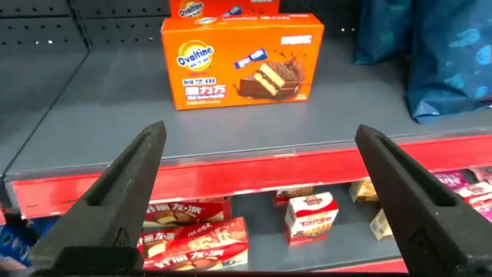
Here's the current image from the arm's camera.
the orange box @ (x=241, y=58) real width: 10.3 centimeters
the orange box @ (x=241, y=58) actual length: 17.5 centimeters
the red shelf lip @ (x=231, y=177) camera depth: 27.4 centimeters
